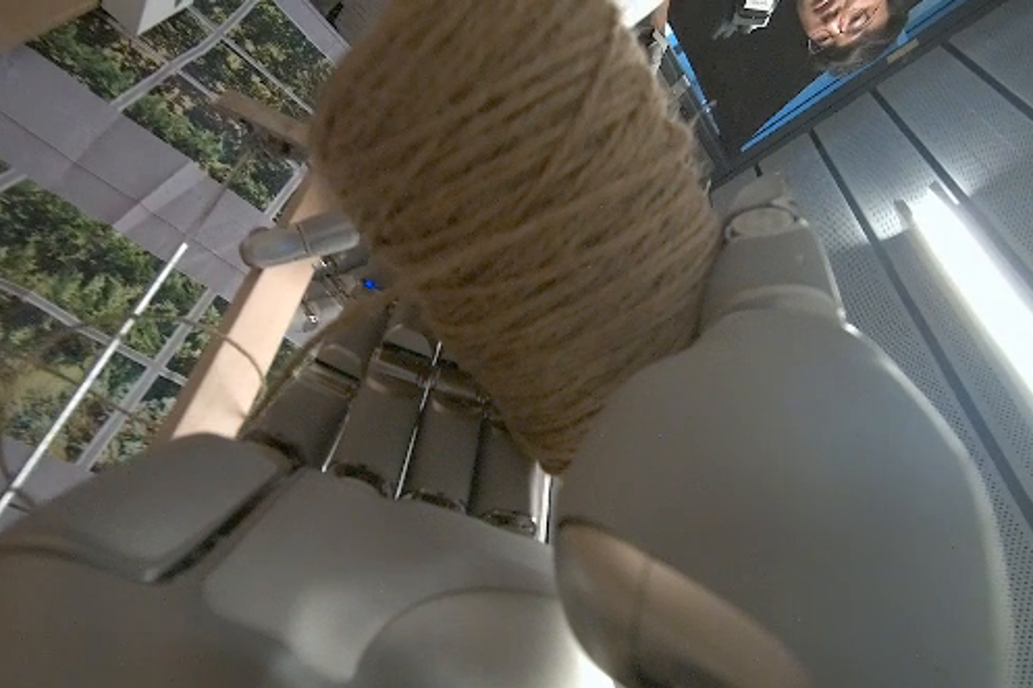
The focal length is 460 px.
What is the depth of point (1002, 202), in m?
1.208
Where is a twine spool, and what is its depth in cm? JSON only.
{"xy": [506, 156], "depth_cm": 7.1}
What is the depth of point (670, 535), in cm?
4.8
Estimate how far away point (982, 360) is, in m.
1.061
